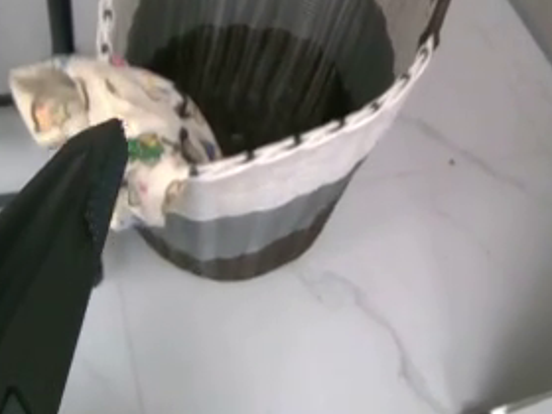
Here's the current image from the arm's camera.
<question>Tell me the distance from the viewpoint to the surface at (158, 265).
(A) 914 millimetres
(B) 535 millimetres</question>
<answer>(A)</answer>
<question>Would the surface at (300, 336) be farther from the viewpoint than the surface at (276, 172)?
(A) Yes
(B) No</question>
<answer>(A)</answer>
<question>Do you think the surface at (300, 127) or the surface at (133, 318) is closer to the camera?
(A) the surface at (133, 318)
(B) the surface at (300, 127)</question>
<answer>(A)</answer>
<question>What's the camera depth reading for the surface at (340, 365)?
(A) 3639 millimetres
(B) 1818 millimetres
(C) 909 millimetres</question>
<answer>(C)</answer>
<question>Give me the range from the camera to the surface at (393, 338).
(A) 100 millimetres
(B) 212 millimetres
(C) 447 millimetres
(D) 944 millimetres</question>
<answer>(D)</answer>
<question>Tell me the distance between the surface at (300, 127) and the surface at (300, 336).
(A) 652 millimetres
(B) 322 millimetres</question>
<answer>(B)</answer>
